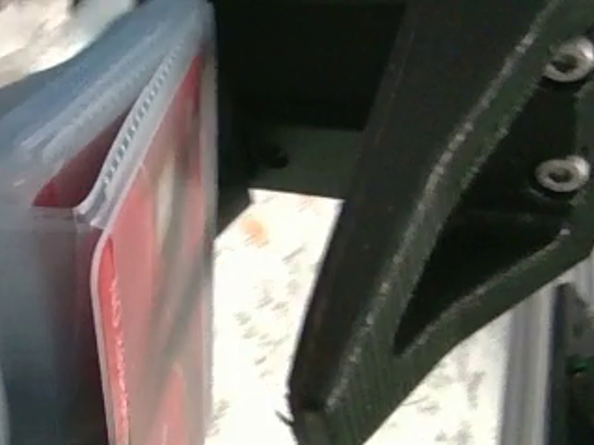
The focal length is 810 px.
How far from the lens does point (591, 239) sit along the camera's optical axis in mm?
147

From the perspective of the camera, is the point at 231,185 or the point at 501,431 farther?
the point at 501,431

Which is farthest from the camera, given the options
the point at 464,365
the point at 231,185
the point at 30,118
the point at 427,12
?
the point at 464,365

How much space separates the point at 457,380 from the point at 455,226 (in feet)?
1.19

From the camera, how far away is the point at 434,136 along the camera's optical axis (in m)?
0.10

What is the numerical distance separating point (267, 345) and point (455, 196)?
0.26m

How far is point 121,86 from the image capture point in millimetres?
103

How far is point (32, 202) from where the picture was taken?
83 millimetres

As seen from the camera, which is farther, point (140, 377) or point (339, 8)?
point (339, 8)

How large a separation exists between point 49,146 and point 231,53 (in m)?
0.07

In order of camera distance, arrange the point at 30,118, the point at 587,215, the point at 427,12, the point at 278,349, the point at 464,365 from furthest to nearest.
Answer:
1. the point at 464,365
2. the point at 278,349
3. the point at 587,215
4. the point at 427,12
5. the point at 30,118

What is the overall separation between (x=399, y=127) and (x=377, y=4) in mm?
44

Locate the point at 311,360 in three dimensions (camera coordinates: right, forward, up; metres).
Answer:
(0.001, 0.097, -0.016)

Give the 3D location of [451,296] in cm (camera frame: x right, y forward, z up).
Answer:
(2.1, 12.6, -1.1)

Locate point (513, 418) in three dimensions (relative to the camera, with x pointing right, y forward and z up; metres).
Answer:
(0.125, 0.529, -0.117)

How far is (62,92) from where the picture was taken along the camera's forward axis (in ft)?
0.32

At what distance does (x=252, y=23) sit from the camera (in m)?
0.15

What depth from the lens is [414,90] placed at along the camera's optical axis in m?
0.11

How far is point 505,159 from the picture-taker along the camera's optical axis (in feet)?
0.46

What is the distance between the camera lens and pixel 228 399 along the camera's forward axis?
0.33 metres

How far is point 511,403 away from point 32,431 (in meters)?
0.48

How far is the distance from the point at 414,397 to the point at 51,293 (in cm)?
38.1
